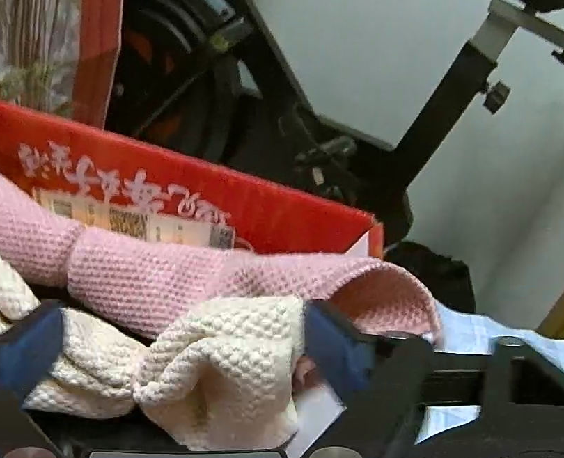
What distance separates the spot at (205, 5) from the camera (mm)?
920 mm.
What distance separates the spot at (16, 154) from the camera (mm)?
284 mm.
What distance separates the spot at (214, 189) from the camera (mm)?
282 mm.
